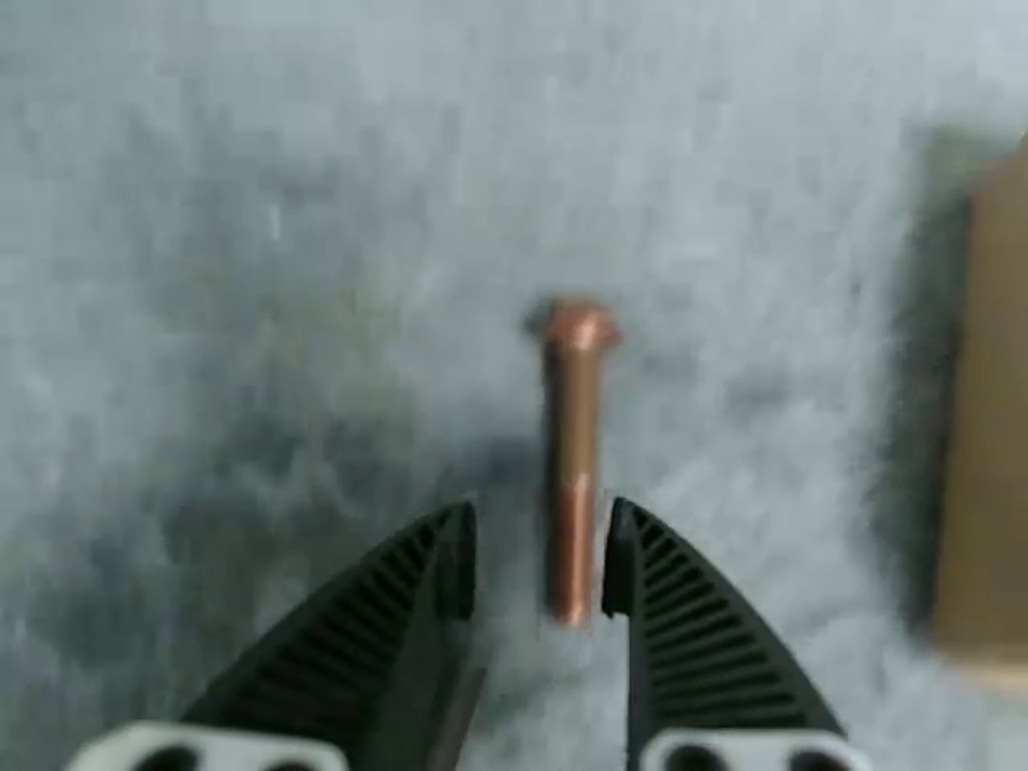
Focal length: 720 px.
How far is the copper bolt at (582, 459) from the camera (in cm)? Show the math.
Actual span ≈ 7.2 cm
Edges: (573, 298), (591, 616)
Span in pixels = √((591 - 573)² + (616 - 298)²) = 319 px
Depth = focal length × actual span / span in pixels = 720 × 7.2 / 319 = 16.3 cm
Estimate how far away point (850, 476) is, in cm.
17.4
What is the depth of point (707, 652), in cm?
9.0
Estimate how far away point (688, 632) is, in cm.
9.4
